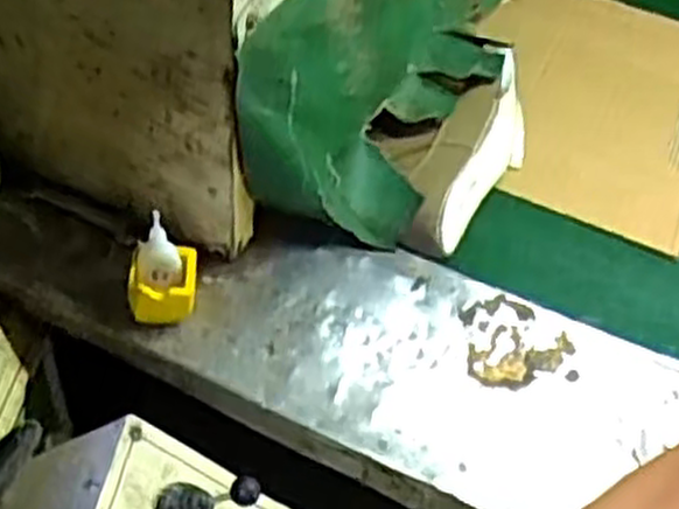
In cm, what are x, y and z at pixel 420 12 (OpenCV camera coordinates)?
(9.0, -27.0, 103.9)

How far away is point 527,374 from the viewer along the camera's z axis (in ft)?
2.95

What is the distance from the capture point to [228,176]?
0.84 m

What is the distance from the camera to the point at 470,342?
90.9 centimetres

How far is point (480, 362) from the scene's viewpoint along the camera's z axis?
898mm

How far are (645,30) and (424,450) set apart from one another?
78.6cm

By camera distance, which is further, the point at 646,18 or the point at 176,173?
the point at 646,18

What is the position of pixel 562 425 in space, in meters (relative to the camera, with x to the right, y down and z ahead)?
(0.205, 0.157, 0.877)

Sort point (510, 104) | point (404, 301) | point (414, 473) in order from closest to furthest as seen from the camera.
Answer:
point (414, 473) → point (404, 301) → point (510, 104)

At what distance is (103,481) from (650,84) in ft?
3.05

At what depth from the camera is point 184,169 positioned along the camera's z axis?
867mm

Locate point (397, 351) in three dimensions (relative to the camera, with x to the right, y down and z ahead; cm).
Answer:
(5.4, 9.3, 90.0)

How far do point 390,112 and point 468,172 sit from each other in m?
0.11

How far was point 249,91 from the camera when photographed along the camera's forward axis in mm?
787

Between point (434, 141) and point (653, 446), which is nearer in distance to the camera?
point (653, 446)

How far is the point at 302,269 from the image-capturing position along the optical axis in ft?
3.09

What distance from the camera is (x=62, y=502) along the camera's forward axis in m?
0.69

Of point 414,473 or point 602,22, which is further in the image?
point 602,22

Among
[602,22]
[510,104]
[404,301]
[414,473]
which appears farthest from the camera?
[602,22]

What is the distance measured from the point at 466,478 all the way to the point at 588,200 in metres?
0.43

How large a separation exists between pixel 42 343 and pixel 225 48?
0.39 metres

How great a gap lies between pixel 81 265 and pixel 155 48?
27.4cm

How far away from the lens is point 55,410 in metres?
0.99
